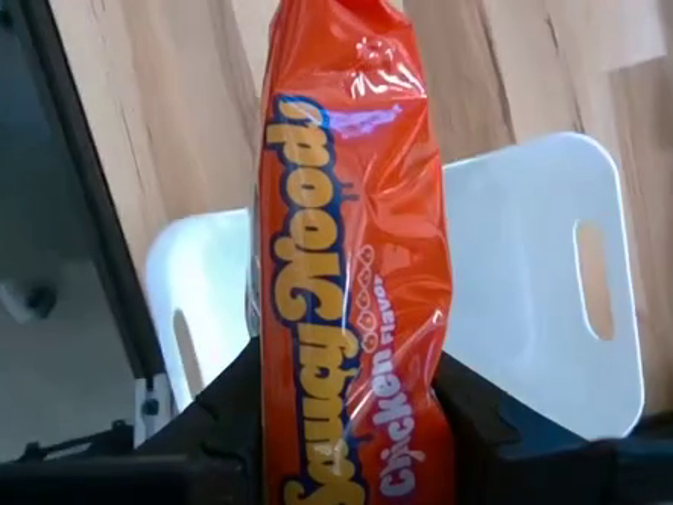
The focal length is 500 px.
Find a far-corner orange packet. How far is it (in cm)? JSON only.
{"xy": [357, 289], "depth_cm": 7.2}
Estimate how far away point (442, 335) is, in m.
0.076
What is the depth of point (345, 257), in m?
0.072
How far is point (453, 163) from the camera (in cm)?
27.3
